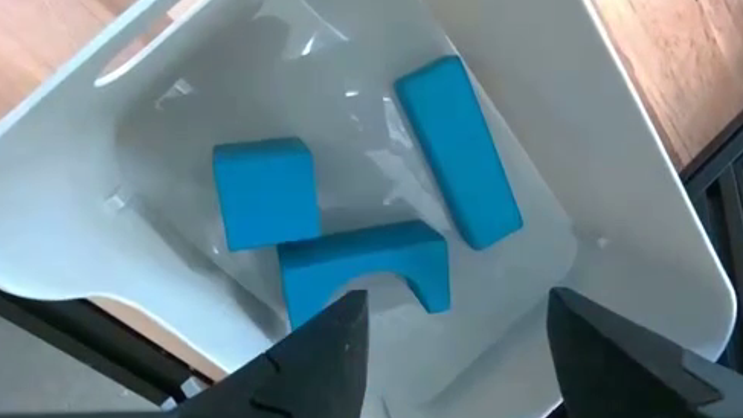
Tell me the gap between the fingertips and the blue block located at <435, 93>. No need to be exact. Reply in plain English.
Straight-line range from the fingertips to the blue block located at <435, 93>: 0.10 metres.

